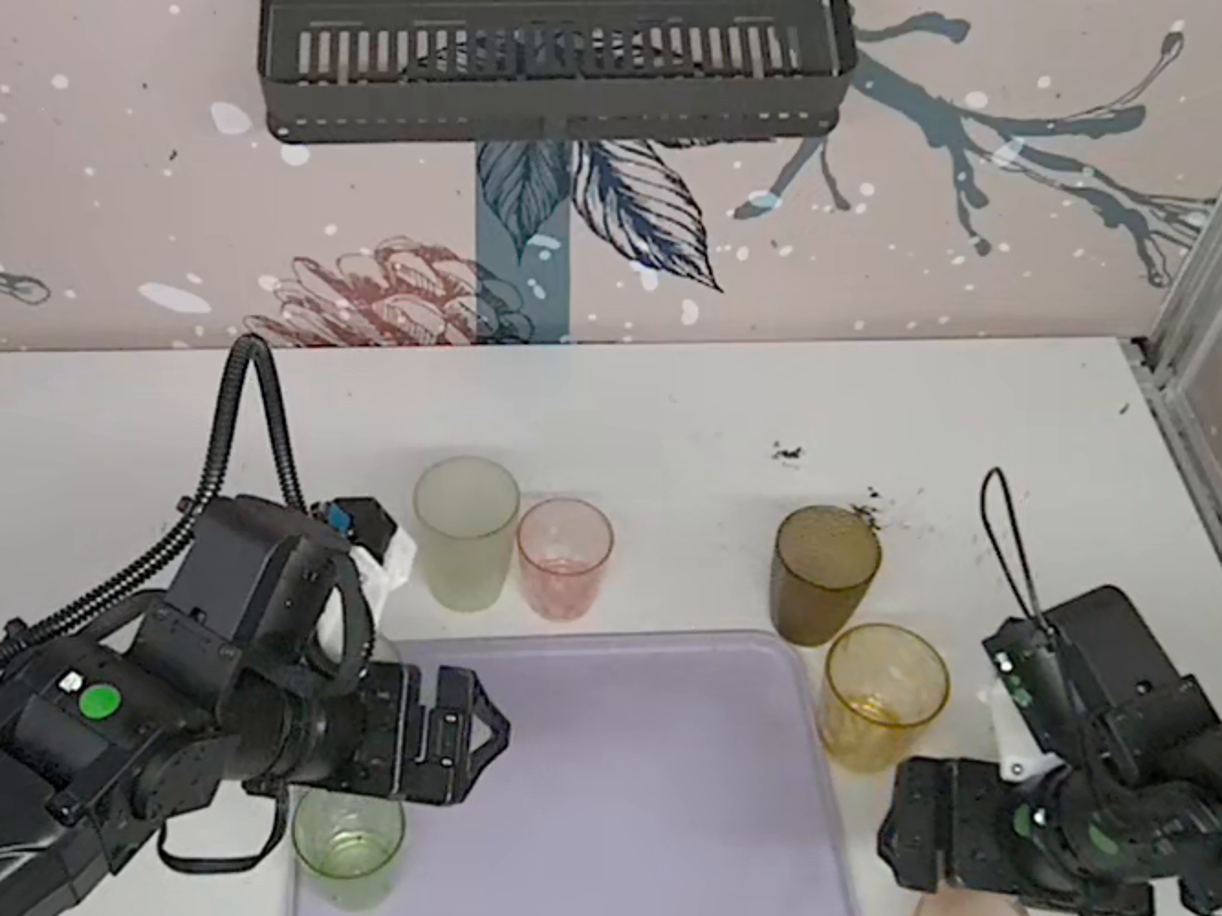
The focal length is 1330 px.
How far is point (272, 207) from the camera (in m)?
1.14
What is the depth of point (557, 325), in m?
1.25
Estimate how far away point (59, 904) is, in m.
0.49
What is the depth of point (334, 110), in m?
0.92
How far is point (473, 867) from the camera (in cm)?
91.7
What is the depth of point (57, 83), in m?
1.06
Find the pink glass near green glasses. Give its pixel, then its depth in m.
(563, 545), 1.057 m
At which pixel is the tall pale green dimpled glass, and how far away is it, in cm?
(464, 508), 98.6 cm
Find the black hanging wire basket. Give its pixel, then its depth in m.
(360, 44), 0.952 m
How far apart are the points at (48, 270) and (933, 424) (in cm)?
80.8
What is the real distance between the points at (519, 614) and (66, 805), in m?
0.59
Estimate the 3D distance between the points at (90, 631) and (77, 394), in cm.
71.0
